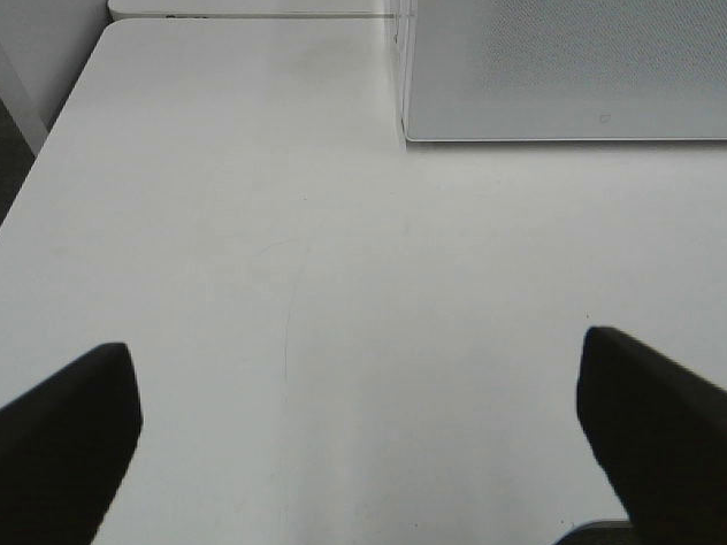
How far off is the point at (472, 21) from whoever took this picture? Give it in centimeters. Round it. 43 centimetres.
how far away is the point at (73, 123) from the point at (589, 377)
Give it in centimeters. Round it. 59 centimetres.
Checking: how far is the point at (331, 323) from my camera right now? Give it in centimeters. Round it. 42 centimetres.
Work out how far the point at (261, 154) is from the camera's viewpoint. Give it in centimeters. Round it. 54 centimetres.
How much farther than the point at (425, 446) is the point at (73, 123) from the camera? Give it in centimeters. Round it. 20 centimetres.
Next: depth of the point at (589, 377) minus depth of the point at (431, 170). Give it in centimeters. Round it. -40 centimetres.
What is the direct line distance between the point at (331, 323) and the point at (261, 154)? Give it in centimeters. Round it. 20 centimetres.
